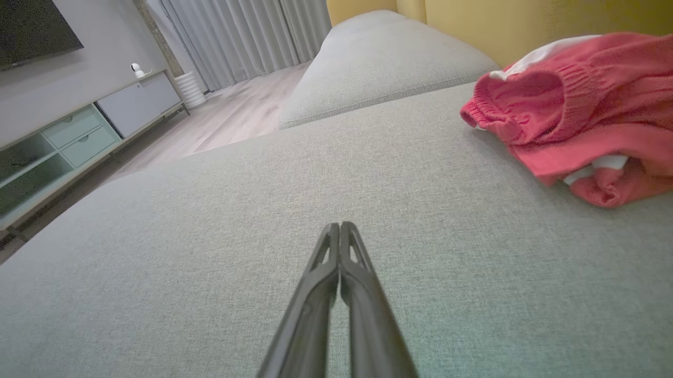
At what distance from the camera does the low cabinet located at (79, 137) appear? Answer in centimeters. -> 175
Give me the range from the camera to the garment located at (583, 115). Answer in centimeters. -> 17
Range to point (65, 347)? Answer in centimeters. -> 22
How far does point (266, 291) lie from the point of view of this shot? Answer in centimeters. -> 20
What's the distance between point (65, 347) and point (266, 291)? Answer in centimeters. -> 20
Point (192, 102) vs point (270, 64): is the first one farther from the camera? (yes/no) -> No
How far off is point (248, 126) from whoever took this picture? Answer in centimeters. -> 186
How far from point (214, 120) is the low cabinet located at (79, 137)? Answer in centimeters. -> 96
